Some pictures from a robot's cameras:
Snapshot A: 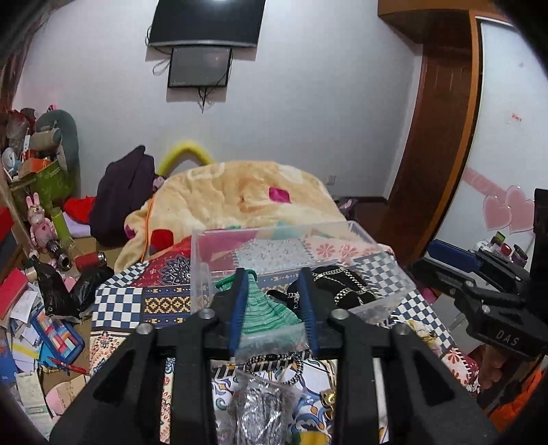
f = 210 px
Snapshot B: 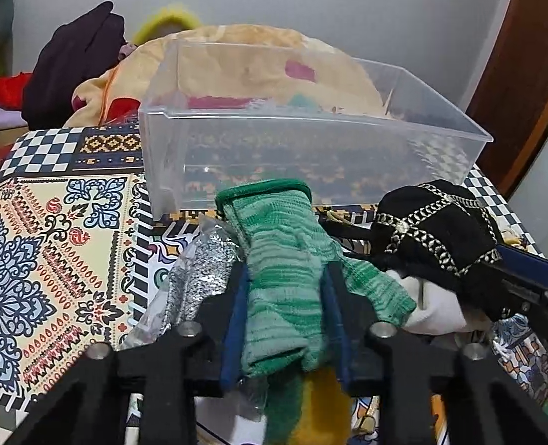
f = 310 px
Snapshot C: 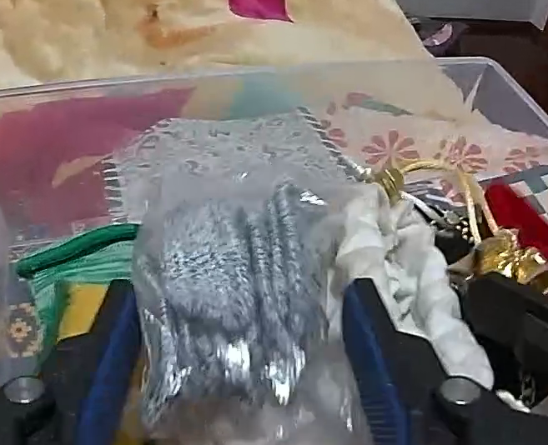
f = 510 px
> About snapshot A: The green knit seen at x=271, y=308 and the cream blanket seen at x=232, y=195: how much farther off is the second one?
Around 20.2 in.
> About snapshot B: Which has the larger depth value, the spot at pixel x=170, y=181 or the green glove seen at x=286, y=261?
The spot at pixel x=170, y=181.
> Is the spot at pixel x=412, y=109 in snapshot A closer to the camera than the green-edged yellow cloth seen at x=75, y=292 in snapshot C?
No.
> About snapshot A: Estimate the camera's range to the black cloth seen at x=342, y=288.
Around 9.5 in.
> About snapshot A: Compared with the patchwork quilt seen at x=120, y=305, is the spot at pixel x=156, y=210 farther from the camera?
Yes.
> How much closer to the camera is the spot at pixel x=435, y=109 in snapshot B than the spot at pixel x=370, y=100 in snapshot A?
51.7 in.
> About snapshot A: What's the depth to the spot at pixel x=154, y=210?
Around 24.5 in.
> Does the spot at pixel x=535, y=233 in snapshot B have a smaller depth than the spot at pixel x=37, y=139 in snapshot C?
No.
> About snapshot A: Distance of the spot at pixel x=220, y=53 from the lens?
Around 39.2 in.
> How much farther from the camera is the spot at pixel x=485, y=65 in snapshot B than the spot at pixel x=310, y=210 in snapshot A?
36.7 in.
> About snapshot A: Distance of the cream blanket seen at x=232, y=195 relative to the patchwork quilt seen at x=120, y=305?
Around 22.5 in.
